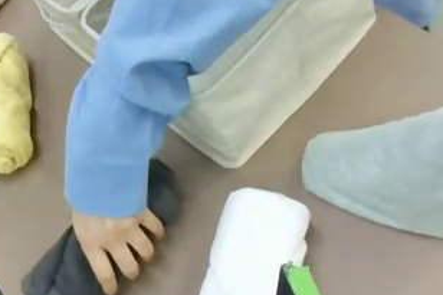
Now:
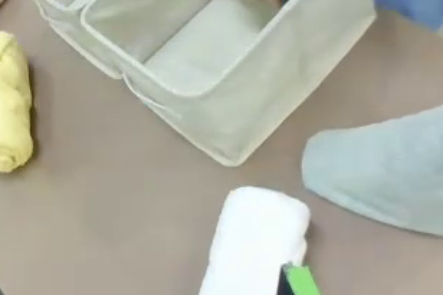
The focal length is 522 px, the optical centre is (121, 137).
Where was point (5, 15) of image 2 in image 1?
[5, 16]
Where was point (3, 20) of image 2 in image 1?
[4, 22]
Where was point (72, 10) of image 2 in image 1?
[73, 12]
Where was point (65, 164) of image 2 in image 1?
[65, 166]
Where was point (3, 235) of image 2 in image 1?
[3, 236]
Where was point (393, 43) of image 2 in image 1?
[393, 46]
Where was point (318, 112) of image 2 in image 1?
[318, 115]
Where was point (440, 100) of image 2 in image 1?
[440, 102]
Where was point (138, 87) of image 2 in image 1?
hidden
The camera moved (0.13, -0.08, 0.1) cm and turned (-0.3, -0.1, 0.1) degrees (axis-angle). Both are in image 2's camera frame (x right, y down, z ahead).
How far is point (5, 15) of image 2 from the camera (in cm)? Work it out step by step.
In image 1: (5, 16)
Lens distortion: too large to triangulate
Depth by eye: about 92.4 cm
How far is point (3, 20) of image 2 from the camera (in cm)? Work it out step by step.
In image 1: (4, 22)
Lens distortion: small
With the camera's turn undone = (4, 22) rotated by (0.3, 0.1, -0.1) degrees = (5, 19)
Disparity in x = 5 - 3 = 2 px, too small to triangulate
Depth by eye: about 91.8 cm
